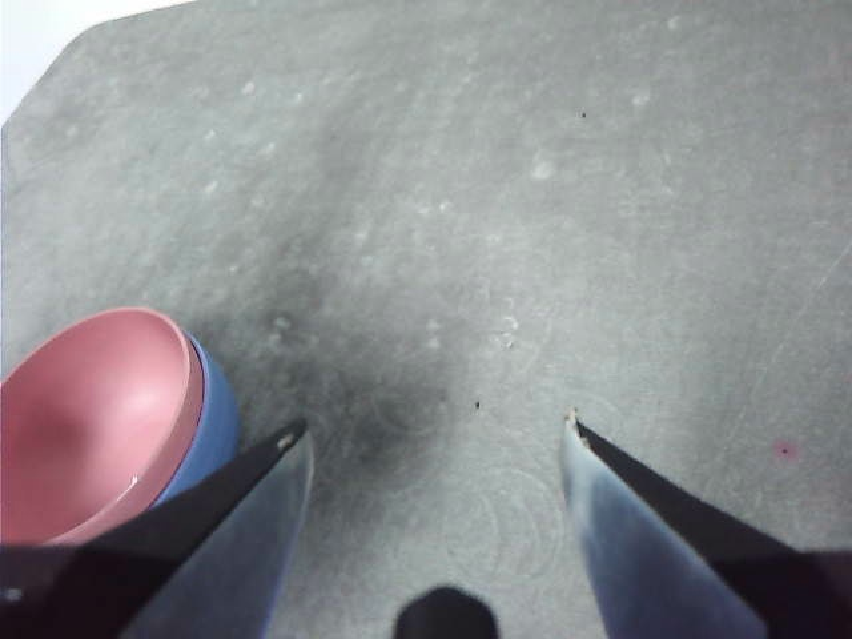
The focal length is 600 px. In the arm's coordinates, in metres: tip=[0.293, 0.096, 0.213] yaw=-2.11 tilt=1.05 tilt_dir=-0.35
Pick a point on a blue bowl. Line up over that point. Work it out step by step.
Blue bowl: at (211, 451)
Going straight down, the gripper lands at: (562, 616)
Offset right in the picture ≈ -0.178 m
Offset up in the picture ≈ 0.081 m
Picture right, in the arm's axes = (cos(yaw), sin(yaw)) = (cos(-2.11), sin(-2.11)) = (-0.513, -0.858)
Picture up, in the arm's axes = (-sin(yaw), cos(yaw)) = (0.858, -0.513)
Move = offset right × picture right + offset up × picture up = -0.178 × (-0.513, -0.858) + 0.081 × (0.858, -0.513) = (0.161, 0.111) m
Goal = tip + move = (0.293, 0.096) + (0.161, 0.111) = (0.454, 0.207) m
Length of the move = √(0.161² + 0.111²) = 0.196 m
Already lined up (within 0.02 m)? 0.196 ≥ 0.02, so no
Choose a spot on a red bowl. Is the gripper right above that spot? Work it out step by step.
Red bowl: at (101, 406)
Going straight down, the gripper lands at: (562, 616)
Offset right in the picture ≈ -0.287 m
Offset up in the picture ≈ 0.135 m
Picture right, in the arm's axes = (cos(yaw), sin(yaw)) = (cos(-2.11), sin(-2.11)) = (-0.513, -0.858)
Picture up, in the arm's axes = (-sin(yaw), cos(yaw)) = (0.858, -0.513)
Move = offset right × picture right + offset up × picture up = -0.287 × (-0.513, -0.858) + 0.135 × (0.858, -0.513) = (0.263, 0.177) m
Goal = tip + move = (0.293, 0.096) + (0.263, 0.177) = (0.556, 0.273) m
Length of the move = √(0.263² + 0.177²) = 0.317 m
Lined up (within 0.02 m)? 0.317 ≥ 0.02, so no
